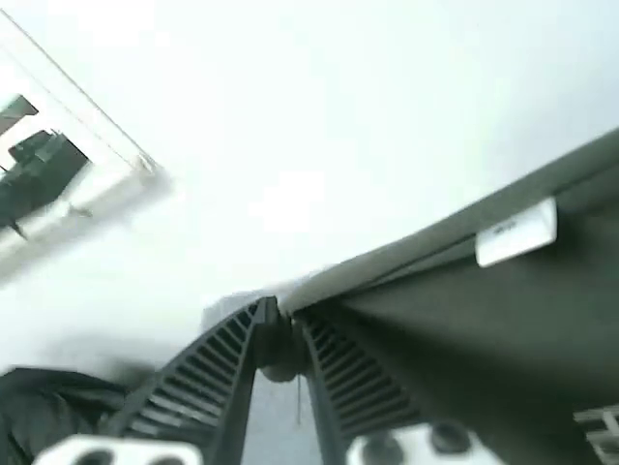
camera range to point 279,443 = 42.5 centimeters
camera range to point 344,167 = 48.8 centimeters
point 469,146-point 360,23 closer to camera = Point 360,23
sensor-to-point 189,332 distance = 69.0 centimeters
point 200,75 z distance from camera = 41.4 centimeters
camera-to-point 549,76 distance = 43.2 centimeters
